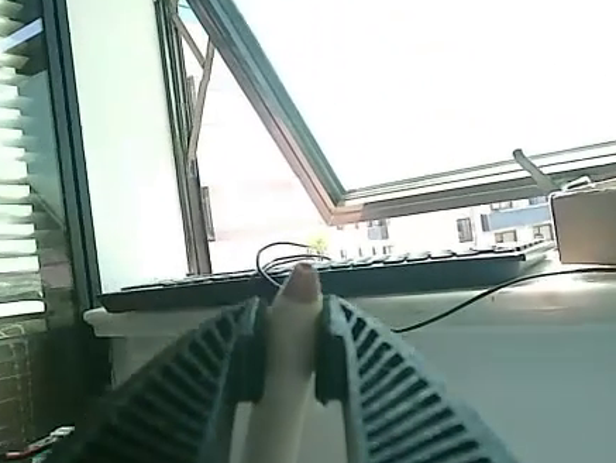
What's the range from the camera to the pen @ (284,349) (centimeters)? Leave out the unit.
12.6
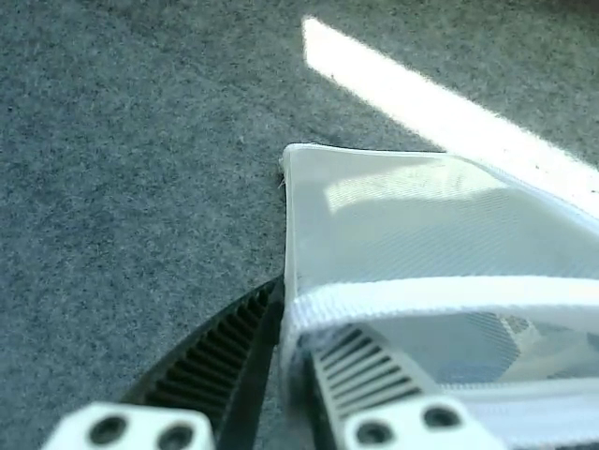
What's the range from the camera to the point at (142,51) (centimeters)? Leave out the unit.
31.5
